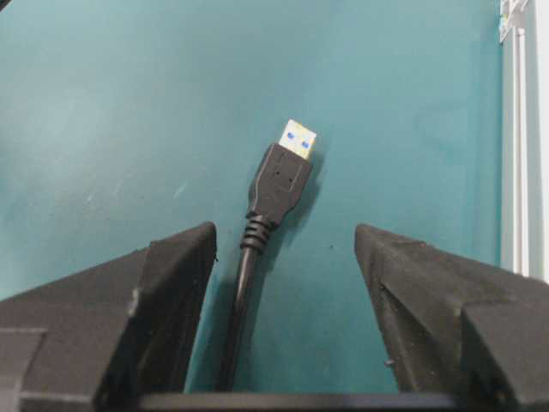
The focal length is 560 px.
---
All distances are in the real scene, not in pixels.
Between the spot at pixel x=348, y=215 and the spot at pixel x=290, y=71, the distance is 2.6 inches.
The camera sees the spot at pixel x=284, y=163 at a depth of 7.3 inches.
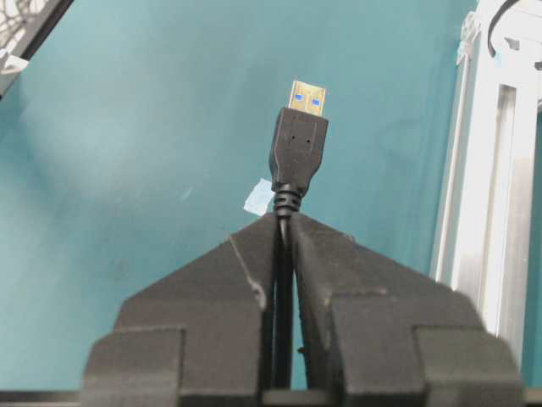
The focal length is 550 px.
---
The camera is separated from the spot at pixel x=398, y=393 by 2.6 inches.
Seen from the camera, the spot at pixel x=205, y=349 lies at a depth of 2.7 inches.
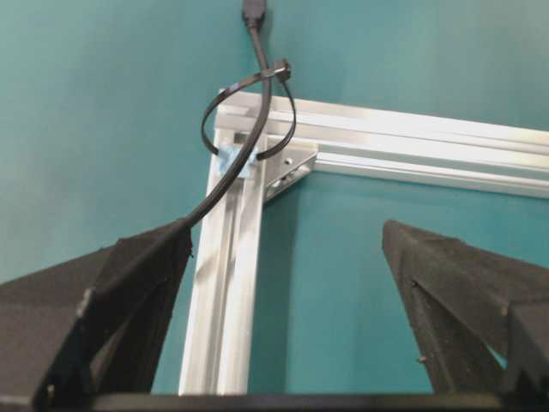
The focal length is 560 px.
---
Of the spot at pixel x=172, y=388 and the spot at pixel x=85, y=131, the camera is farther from the spot at pixel x=85, y=131.
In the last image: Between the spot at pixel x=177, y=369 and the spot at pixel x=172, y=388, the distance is 0.3 inches.
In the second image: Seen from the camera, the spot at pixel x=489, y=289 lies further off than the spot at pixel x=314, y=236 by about 3.4 inches.
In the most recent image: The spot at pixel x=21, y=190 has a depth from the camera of 11.8 inches.
